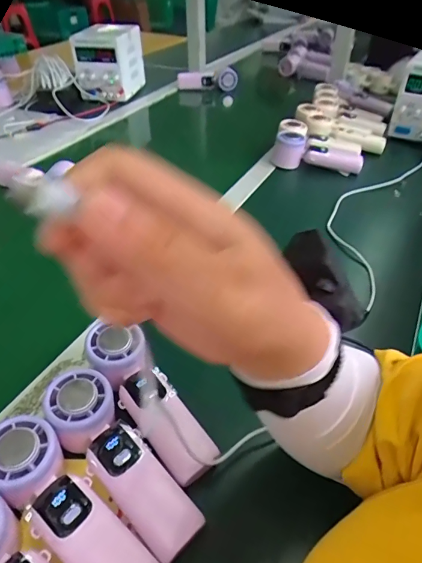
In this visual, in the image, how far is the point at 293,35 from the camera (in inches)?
68.30

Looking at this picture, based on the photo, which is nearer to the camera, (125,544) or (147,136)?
(125,544)

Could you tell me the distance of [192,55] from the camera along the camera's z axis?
51.82 inches

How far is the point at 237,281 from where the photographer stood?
0.14 metres

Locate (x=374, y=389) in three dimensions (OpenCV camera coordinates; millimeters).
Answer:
(112, 74, 274)

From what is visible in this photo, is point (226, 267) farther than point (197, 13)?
No

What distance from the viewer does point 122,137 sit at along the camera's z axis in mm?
1155

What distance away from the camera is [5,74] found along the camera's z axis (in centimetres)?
122.3

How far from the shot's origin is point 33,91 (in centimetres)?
102.5

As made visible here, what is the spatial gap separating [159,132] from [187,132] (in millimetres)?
99

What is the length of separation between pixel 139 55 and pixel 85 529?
4.014 feet

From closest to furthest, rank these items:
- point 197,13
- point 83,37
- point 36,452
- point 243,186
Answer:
1. point 36,452
2. point 243,186
3. point 83,37
4. point 197,13

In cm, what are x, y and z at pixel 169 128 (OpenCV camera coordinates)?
(-13.7, -50.8, 133.3)

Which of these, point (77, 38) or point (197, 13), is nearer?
point (77, 38)

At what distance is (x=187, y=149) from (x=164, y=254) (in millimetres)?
1384

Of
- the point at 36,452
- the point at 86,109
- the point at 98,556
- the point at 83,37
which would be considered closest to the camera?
the point at 98,556

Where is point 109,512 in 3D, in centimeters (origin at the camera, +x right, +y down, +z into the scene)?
(-7.5, 17.0, 29.6)

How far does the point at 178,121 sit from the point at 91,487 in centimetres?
122.5

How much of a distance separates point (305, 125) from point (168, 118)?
61.9cm

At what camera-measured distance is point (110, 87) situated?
107.1 cm

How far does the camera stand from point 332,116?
87.8cm

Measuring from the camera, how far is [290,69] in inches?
60.11

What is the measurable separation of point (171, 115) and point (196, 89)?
0.425ft
